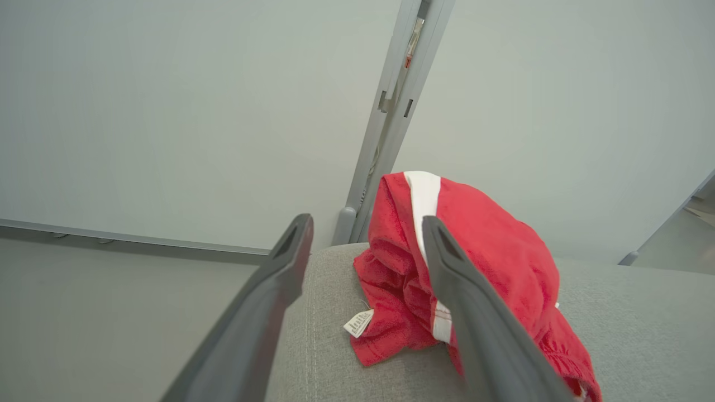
Input: Along the viewing direction, how far away is point column 605, row 138?
Output: Roughly 63.4 cm from the viewpoint.
Input: Which has more distance from the camera: point column 241, row 352 or point column 387, row 78?
Output: I think point column 387, row 78.
Input: What distance separates point column 382, row 38 from the camera?
Output: 47.5 cm from the camera.
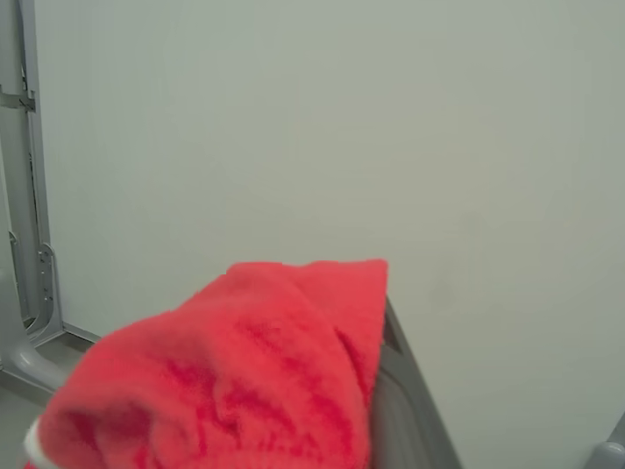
Input: Along the viewing direction, how far away is point column 518, row 331?
Output: Roughly 55.9 cm from the viewpoint.
Input: What distance separates point column 102, row 288 from the camera?
Output: 80.7 cm from the camera.
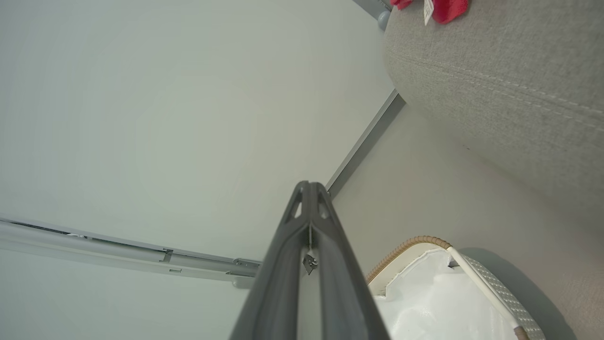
Input: Along the viewing direction, how far away is point column 389, row 81?
Output: Roughly 66.1 cm from the viewpoint.
Input: What distance separates point column 215, row 259 from the camera?
Output: 93.9 cm from the camera.
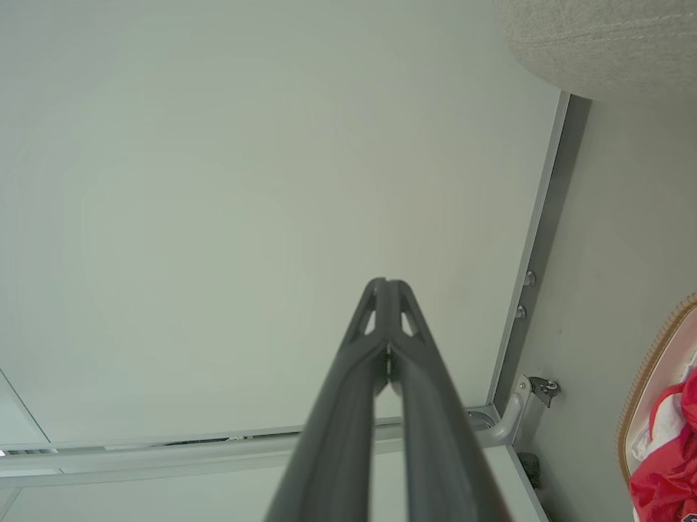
Input: Along the viewing direction, how far away is point column 645, row 132?
Output: Roughly 51.8 cm from the viewpoint.
Input: What distance separates point column 528, row 475 from the camera?
Output: 86.3 cm from the camera.
